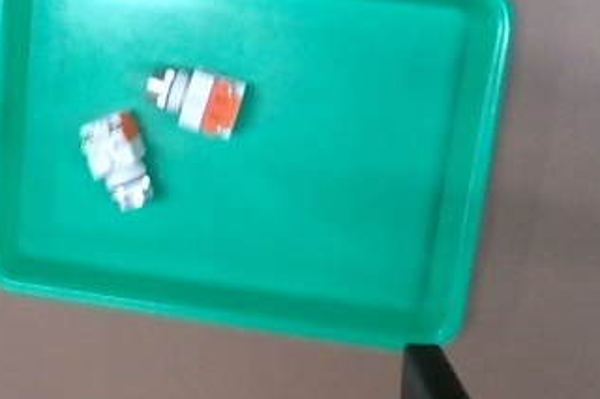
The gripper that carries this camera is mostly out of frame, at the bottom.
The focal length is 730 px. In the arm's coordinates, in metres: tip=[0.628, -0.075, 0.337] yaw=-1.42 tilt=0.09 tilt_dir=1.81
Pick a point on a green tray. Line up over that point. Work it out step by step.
Green tray: pixel (327, 223)
Where the gripper would land: (262, 153)
Error right in the picture ≈ 0.044 m
Error up in the picture ≈ -0.051 m
Picture right, in the arm's axes = (cos(yaw), sin(yaw)) = (cos(-1.42), sin(-1.42)) = (0.150, -0.989)
Picture up, in the arm's axes = (-sin(yaw), cos(yaw)) = (0.989, 0.150)
Move = error right * picture right + error up * picture up = 0.044 * (0.150, -0.989) + (-0.051) * (0.989, 0.150) = (-0.044, -0.051) m
Target = tip + move = (0.628, -0.075) + (-0.044, -0.051) = (0.584, -0.126) m
Distance to move = sqrt((-0.044)^2 + (-0.051)^2) = 0.067 m
Lined up to begin with (within 0.02 m)? 0.067 >= 0.02, so no
